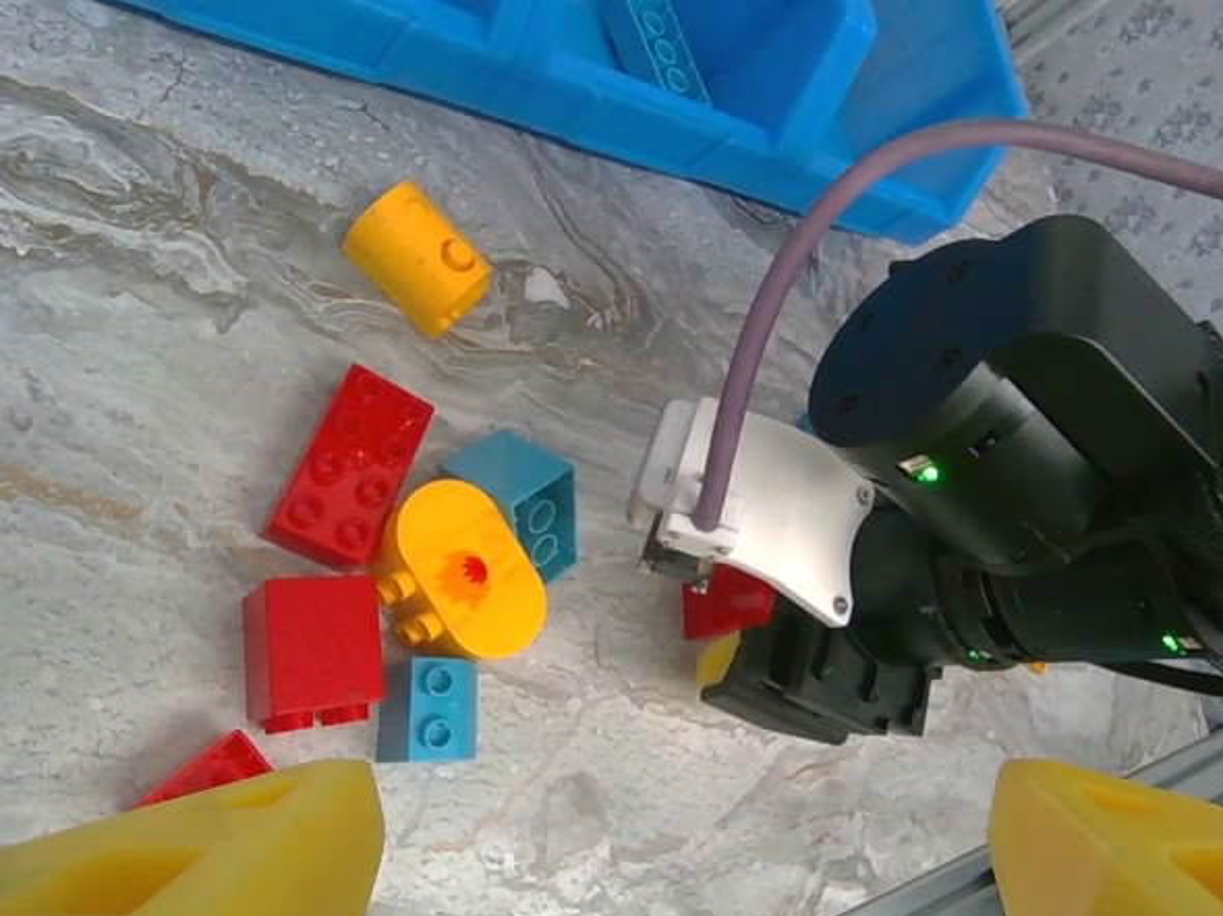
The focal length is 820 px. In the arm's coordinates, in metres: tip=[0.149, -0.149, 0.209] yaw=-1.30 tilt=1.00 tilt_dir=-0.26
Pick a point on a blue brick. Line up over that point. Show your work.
Blue brick: pixel (430, 709)
Where the gripper would land: (273, 803)
Gap right in the image ≈ 0.035 m
Gap up in the image ≈ 0.028 m
Image right, in the arm's axes = (cos(yaw), sin(yaw)) = (cos(-1.30), sin(-1.30)) = (0.267, -0.964)
Image up, in the arm's axes = (-sin(yaw), cos(yaw)) = (0.964, 0.267)
Move = gap right × image right + gap up × image up = 0.035 × (0.267, -0.964) + 0.028 × (0.964, 0.267) = (0.036, -0.026) m
Goal = tip + move = (0.149, -0.149) + (0.036, -0.026) = (0.185, -0.175) m
Distance to move = √(0.036² + (-0.026)²) = 0.044 m
Lined up already (within 0.02 m)? 0.044 ≥ 0.02, so no
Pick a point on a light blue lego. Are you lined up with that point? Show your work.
Light blue lego: pixel (531, 481)
Where the gripper would land: (273, 803)
Gap right in the image ≈ 0.059 m
Gap up in the image ≈ 0.107 m
Image right, in the arm's axes = (cos(yaw), sin(yaw)) = (cos(-1.30), sin(-1.30)) = (0.267, -0.964)
Image up, in the arm's axes = (-sin(yaw), cos(yaw)) = (0.964, 0.267)
Move = gap right × image right + gap up × image up = 0.059 × (0.267, -0.964) + 0.107 × (0.964, 0.267) = (0.119, -0.028) m
Goal = tip + move = (0.149, -0.149) + (0.119, -0.028) = (0.268, -0.177) m
Distance to move = √(0.119² + (-0.028)²) = 0.122 m
Lined up (within 0.02 m)? 0.122 ≥ 0.02, so no
